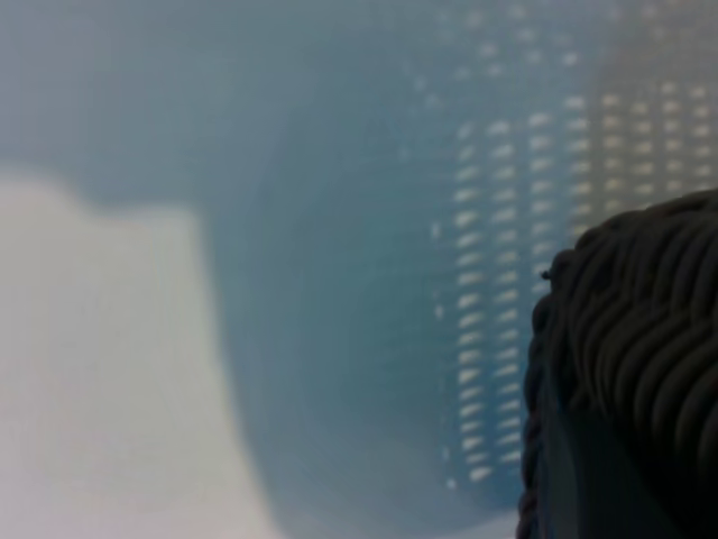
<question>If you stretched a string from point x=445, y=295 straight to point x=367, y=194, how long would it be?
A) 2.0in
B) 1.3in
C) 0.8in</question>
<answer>B)</answer>
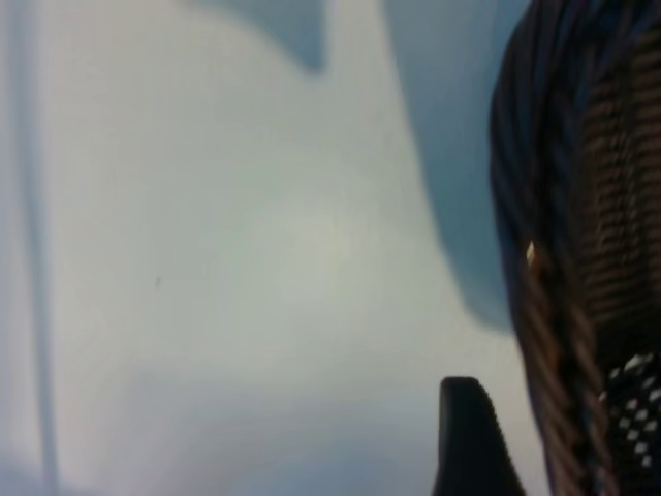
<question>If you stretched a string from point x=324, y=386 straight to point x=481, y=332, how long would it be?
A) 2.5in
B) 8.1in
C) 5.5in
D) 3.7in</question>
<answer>A)</answer>
